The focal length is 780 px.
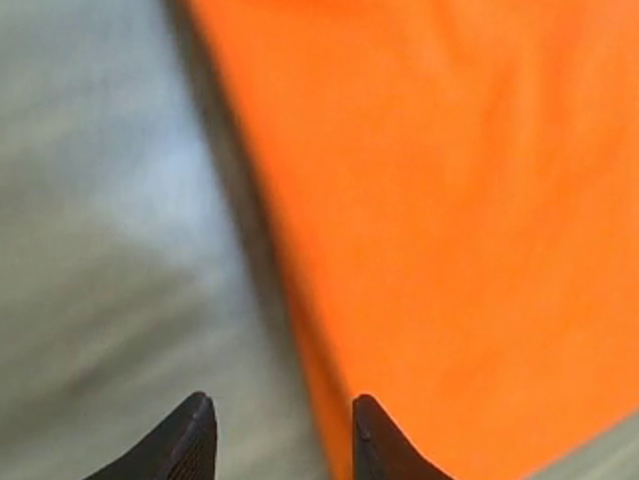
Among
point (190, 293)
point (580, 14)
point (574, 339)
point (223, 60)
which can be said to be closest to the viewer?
point (223, 60)

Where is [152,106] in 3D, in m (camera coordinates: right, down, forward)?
(-0.034, -0.027, 0.160)

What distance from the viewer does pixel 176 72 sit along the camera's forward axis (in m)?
0.161

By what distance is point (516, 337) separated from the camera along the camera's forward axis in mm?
208

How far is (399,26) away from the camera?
170 millimetres

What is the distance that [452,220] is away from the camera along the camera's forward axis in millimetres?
189

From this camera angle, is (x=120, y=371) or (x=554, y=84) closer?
(x=120, y=371)

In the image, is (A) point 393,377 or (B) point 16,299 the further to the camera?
(A) point 393,377

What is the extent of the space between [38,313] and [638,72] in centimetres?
16.2

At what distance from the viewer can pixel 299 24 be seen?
0.521 ft

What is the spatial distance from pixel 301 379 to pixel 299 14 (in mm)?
87

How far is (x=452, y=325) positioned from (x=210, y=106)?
0.080 m

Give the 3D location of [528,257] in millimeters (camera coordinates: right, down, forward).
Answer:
(54, 5, 204)

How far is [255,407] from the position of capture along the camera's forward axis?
0.190m

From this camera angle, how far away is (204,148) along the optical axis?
16.7 centimetres

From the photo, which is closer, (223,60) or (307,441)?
(223,60)

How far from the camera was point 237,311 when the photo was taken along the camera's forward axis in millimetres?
181

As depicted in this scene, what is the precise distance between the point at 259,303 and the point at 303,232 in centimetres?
2.5

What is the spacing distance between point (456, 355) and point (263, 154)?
76 millimetres

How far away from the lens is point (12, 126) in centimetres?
14.8

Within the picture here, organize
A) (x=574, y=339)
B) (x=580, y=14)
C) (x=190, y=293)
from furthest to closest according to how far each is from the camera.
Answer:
(x=574, y=339) → (x=580, y=14) → (x=190, y=293)

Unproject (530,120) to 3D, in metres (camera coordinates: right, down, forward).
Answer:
(0.052, -0.029, 0.195)

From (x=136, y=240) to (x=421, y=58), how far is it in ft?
0.241
